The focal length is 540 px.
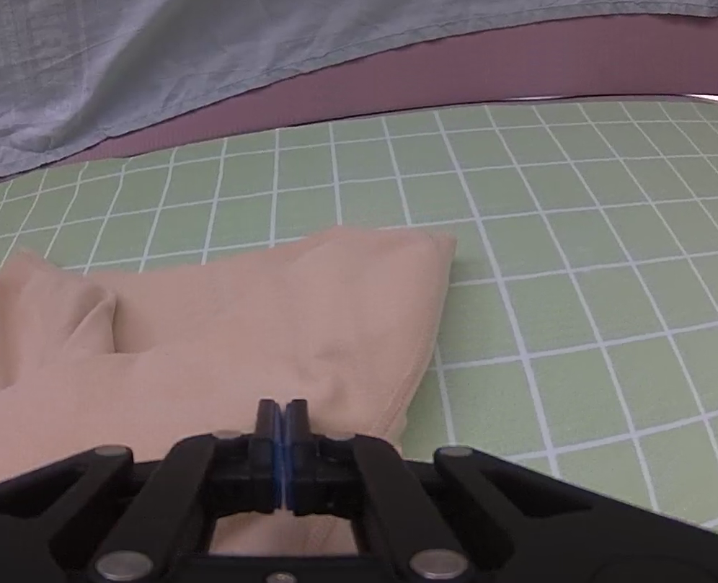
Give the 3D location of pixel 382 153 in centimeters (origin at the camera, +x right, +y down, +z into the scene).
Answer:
(1.7, -9.0, 34.6)

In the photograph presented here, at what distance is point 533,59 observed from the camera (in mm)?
372

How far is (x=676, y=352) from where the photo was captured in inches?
8.67

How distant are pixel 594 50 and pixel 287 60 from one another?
0.242 m

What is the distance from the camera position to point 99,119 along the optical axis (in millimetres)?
367

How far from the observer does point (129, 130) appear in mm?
373

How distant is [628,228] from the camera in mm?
278

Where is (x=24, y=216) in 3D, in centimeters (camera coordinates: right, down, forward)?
(-24.7, -5.6, 34.2)

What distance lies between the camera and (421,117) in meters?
0.373

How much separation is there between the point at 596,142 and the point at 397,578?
13.90 inches

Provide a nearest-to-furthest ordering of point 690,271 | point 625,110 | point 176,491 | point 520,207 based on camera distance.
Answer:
point 176,491 < point 690,271 < point 520,207 < point 625,110

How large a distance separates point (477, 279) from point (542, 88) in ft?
0.692

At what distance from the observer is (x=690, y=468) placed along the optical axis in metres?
0.182

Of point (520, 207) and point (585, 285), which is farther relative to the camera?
point (520, 207)

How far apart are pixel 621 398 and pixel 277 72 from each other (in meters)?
0.310

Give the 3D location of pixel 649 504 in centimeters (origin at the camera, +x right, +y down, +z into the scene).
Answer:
(11.5, 8.1, 17.5)

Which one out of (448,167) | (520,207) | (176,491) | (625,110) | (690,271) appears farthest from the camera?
(625,110)

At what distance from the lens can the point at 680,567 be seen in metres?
0.053

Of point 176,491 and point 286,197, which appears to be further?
point 286,197

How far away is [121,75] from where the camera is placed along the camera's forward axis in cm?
34.8

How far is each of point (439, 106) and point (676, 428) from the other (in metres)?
0.284

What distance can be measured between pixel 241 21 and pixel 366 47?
3.63 inches

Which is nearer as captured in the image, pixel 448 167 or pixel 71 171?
pixel 448 167
